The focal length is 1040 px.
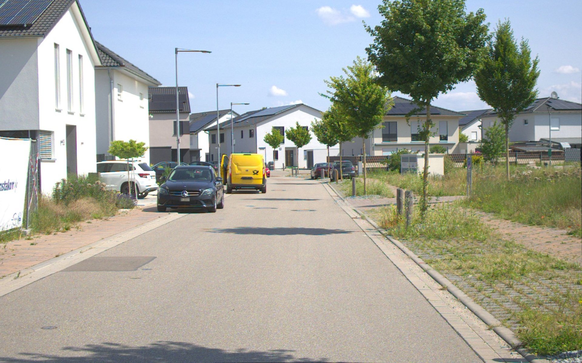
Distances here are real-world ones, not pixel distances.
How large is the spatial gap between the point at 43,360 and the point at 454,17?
15.3m

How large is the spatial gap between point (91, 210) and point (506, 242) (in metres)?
12.5

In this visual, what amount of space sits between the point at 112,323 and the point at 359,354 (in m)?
2.74

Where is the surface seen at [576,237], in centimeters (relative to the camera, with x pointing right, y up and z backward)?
(523, -107, -1890)

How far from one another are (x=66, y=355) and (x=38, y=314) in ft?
7.82

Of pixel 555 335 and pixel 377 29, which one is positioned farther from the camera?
pixel 377 29

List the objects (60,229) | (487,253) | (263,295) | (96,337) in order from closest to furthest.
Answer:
(96,337) < (263,295) < (487,253) < (60,229)

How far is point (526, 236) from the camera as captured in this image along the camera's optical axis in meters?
19.4

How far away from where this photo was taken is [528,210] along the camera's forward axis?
24791 millimetres

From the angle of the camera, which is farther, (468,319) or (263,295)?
(263,295)

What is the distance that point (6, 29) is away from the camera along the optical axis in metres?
33.5

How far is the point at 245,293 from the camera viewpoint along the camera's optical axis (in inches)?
479

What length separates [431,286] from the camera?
13.0 metres

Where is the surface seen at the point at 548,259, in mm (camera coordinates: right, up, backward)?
(3740, -1177, -14977)

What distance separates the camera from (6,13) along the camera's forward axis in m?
34.8

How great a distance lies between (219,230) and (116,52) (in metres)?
26.8

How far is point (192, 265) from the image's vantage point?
15374 mm

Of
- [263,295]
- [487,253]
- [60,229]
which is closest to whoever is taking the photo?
[263,295]

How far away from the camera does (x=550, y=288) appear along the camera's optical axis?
11877mm

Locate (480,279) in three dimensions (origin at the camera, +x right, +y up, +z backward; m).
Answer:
(2.43, -1.28, -13.19)

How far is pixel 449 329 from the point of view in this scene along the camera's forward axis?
31.5ft

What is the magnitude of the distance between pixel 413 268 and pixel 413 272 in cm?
42

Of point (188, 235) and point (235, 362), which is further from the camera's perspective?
point (188, 235)
